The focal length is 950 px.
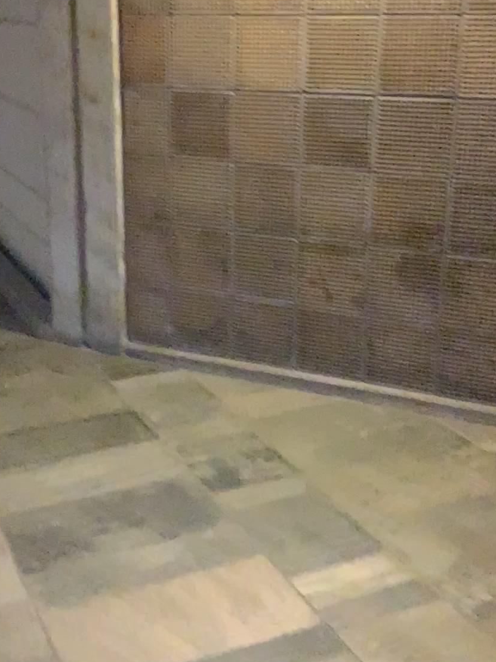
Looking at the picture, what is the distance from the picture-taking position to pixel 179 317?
365 centimetres

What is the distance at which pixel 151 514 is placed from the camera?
2.68 m

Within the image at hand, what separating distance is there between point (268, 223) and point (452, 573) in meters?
1.41

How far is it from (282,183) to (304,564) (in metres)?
1.37

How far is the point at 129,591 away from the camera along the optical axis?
7.73 feet

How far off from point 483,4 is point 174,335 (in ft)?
5.37

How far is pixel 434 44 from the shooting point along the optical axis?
116 inches

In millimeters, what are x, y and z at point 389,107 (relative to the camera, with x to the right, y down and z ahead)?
(459, -725, 3076)

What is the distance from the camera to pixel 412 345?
10.9 ft

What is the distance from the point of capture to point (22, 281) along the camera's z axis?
4.33 metres

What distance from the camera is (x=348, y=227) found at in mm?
3261

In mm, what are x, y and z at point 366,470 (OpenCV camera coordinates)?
(358, 417, 2948)

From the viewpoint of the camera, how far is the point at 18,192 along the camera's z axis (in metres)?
4.64

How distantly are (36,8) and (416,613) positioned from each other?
3.15 m

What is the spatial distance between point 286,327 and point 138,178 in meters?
0.78

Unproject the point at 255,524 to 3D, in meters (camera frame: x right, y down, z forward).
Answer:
(0.02, 0.52, 2.66)

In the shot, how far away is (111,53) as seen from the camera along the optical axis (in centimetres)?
338
